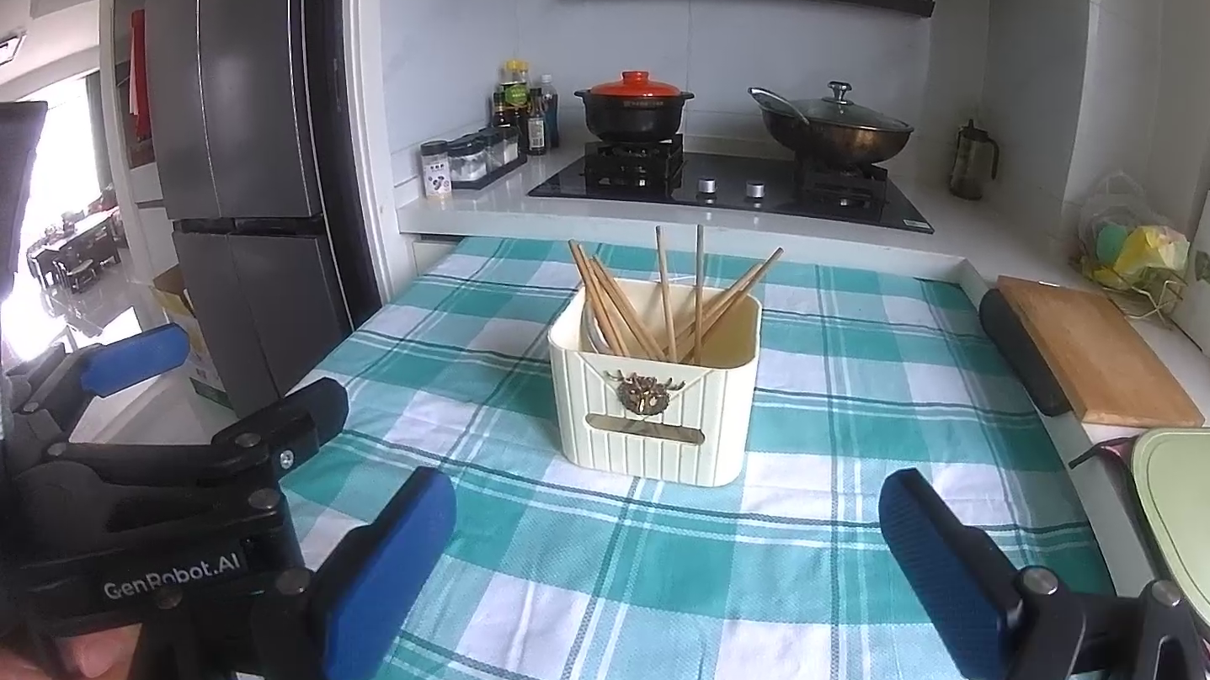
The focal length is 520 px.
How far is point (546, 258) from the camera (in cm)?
82.0
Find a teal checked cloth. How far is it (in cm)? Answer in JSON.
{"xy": [624, 652], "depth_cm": 29.0}
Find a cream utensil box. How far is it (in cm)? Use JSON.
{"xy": [633, 417], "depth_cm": 39.7}
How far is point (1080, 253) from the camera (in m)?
0.74
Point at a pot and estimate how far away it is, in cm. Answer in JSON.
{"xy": [633, 108], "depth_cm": 96.7}
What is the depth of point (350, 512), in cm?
36.7
